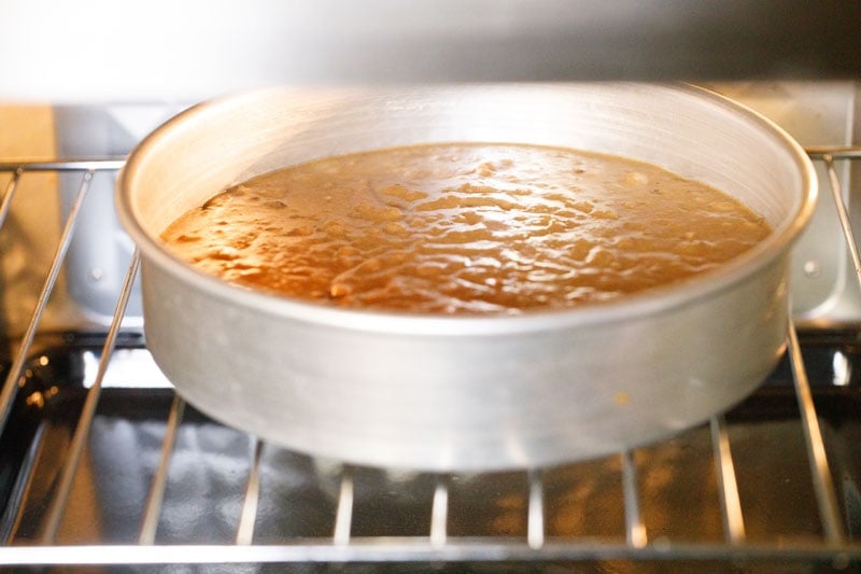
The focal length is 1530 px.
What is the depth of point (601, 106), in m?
0.676
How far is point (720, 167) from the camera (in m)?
0.635
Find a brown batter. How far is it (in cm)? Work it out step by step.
Location: (464, 229)
Endpoints: (163, 238), (765, 225)
Size in the image = sqrt((765 - 163)**2 + (238 - 225)**2) = 602 px
Physical size ~ 24.1 cm
Depth = focal length * physical size / size in the image = 1530 * 24.1 / 602 = 61.3 cm
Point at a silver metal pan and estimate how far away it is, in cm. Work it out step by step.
Location: (467, 359)
Endpoints: (144, 289), (785, 283)
Size in the image = sqrt((785 - 144)**2 + (289 - 283)**2) = 641 px
Physical size ~ 20.5 cm
Depth = focal length * physical size / size in the image = 1530 * 20.5 / 641 = 48.9 cm
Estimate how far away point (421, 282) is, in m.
0.565
